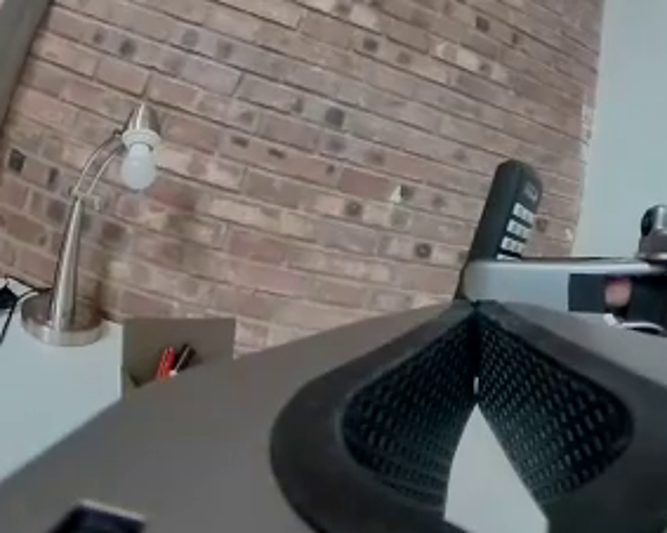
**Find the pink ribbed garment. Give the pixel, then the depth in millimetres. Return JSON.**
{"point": null, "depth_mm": null}

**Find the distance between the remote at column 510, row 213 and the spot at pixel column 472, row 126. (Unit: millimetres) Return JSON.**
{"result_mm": 657}

